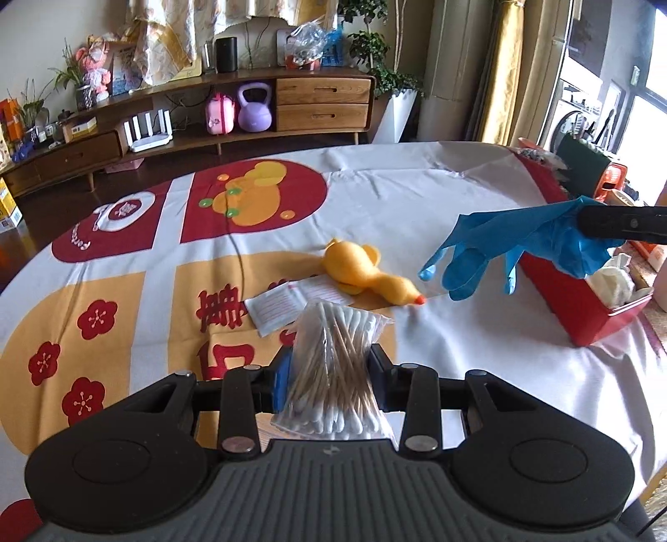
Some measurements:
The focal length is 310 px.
viewer distance to point (285, 118) = 1.41 m
point (77, 234) distance to camera = 0.35 m
point (236, 106) depth estimate = 1.35 m
point (191, 346) observed depth = 0.25 m
point (420, 81) distance to camera = 1.53 m
point (229, 76) vs point (387, 129) nearer camera = point (229, 76)
measured distance point (229, 76) to point (77, 234) = 1.32 m
